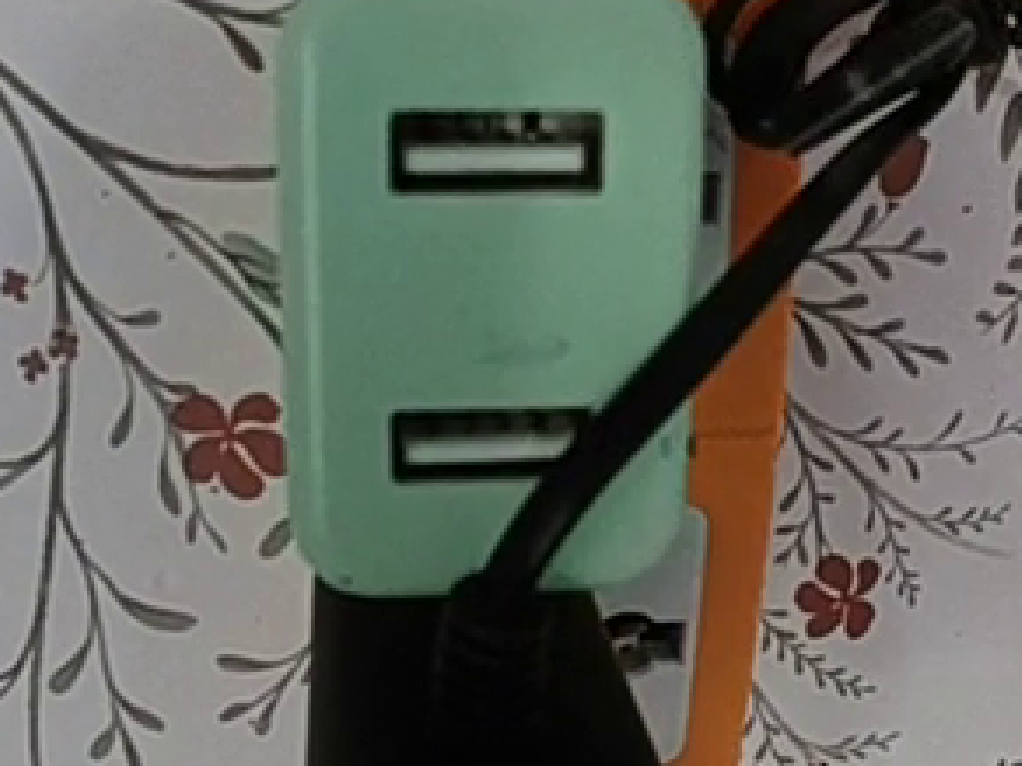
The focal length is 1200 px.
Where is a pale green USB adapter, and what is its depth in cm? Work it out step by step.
Location: (491, 127)
Edges: (285, 281), (691, 281)
Apparent size = 691 - 285 = 406 px
Physical size ≈ 3.3 cm
Distance from the camera = focal length * physical size / apparent size = 1200 * 3.3 / 406 = 9.8 cm
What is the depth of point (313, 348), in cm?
9.5
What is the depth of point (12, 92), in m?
0.138
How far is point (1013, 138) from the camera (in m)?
0.151
